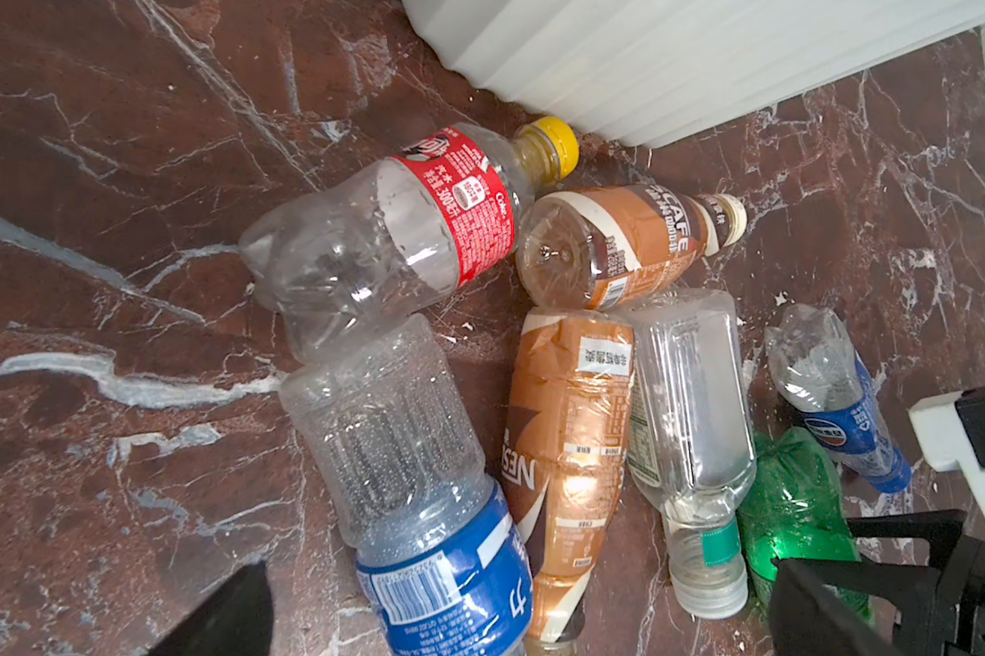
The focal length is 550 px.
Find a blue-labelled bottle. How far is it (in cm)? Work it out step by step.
Location: (372, 406)
Opposite edges: (358, 574), (507, 510)
Apparent span = √((507 − 358)² + (574 − 510)²) = 162 px
Real span ≈ 5.9 cm
Distance = focal length × real span / apparent span = 550 × 5.9 / 162 = 20.0 cm
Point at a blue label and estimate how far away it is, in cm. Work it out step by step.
Location: (454, 600)
Opposite edges: (383, 624), (526, 559)
Apparent span = √((526 − 383)² + (624 − 559)²) = 157 px
Real span ≈ 5.7 cm
Distance = focal length × real span / apparent span = 550 × 5.7 / 157 = 20.0 cm
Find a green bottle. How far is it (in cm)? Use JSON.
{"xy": [793, 518], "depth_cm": 30.8}
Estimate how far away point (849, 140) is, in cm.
48.9
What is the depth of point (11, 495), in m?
0.189
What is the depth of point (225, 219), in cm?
23.3
